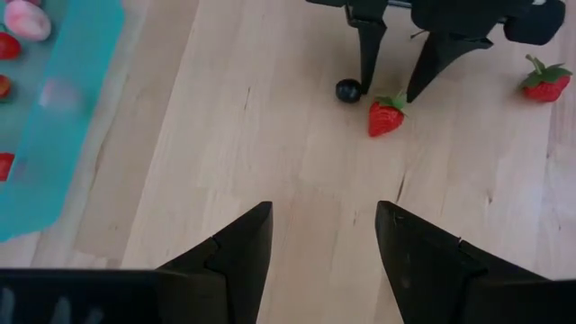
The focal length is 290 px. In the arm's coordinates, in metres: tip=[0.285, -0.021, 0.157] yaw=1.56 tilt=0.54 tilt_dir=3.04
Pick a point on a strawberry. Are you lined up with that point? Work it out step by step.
Strawberry: at (544, 84)
Spot straight below the gripper: (292, 219)
Error right in the picture ≈ 0.239 m
Error up in the picture ≈ 0.126 m
Picture right, in the arm's axes = (cos(yaw), sin(yaw)) = (cos(1.56), sin(1.56)) = (0.011, 1.000)
Picture up, in the arm's axes = (-sin(yaw), cos(yaw)) = (-1.000, 0.011)
Move = error right * picture right + error up * picture up = 0.239 * (0.011, 1.000) + 0.126 * (-1.000, 0.011) = (-0.123, 0.240) m
Goal = tip + move = (0.285, -0.021) + (-0.123, 0.240) = (0.162, 0.219) m
Length of the move = sqrt((-0.123)^2 + 0.240^2) = 0.270 m
Lined up (within 0.02 m)? 0.270 >= 0.02, so no
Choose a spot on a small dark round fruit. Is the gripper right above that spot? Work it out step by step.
Small dark round fruit: at (348, 93)
Spot straight below the gripper: (292, 219)
Error right in the picture ≈ 0.052 m
Error up in the picture ≈ 0.118 m
Picture right, in the arm's axes = (cos(yaw), sin(yaw)) = (cos(1.56), sin(1.56)) = (0.011, 1.000)
Picture up, in the arm's axes = (-sin(yaw), cos(yaw)) = (-1.000, 0.011)
Move = error right * picture right + error up * picture up = 0.052 * (0.011, 1.000) + 0.118 * (-1.000, 0.011) = (-0.117, 0.053) m
Goal = tip + move = (0.285, -0.021) + (-0.117, 0.053) = (0.168, 0.032) m
Length of the move = sqrt((-0.117)^2 + 0.053^2) = 0.128 m
Lined up (within 0.02 m)? 0.128 >= 0.02, so no
